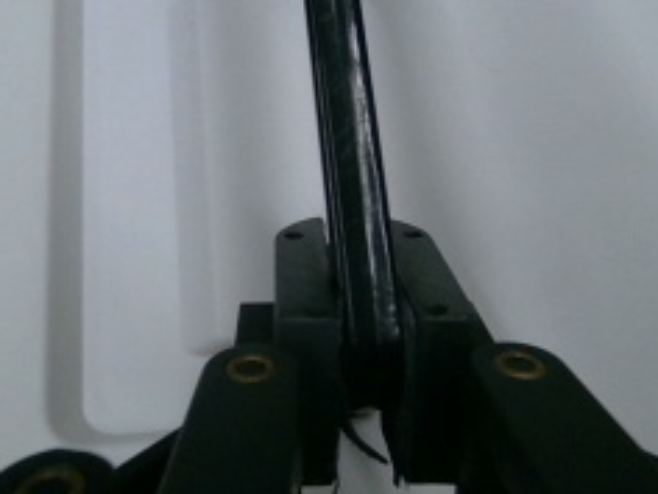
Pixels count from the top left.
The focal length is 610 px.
Of the point at 135,291 and the point at 37,411, the shallower in depth is the point at 37,411.
The point at 51,15 sits deeper in the scene than the point at 444,417, by 8.8 cm.
The estimated distance from the point at 37,411 to the point at 444,417 is 8.8 cm.
